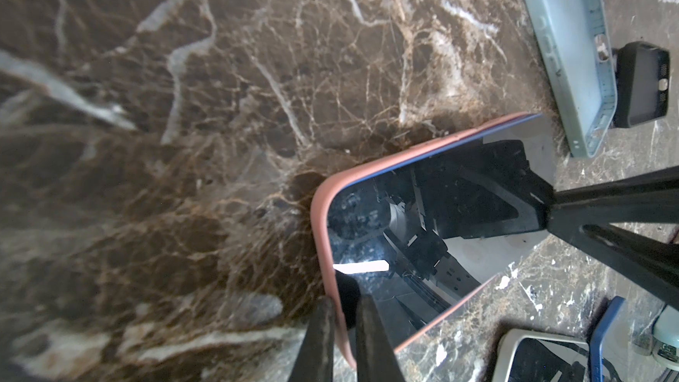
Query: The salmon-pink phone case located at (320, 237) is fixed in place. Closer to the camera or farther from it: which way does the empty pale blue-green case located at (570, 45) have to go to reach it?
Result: Closer
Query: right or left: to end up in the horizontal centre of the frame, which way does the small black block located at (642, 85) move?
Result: Left
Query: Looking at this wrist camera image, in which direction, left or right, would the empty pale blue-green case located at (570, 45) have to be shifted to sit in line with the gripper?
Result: Left
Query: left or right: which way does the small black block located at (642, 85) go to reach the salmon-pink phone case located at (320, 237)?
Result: Left
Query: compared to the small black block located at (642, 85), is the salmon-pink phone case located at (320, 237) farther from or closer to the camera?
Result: Closer
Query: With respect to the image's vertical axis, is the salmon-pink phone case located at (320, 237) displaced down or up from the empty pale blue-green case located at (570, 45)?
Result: Down
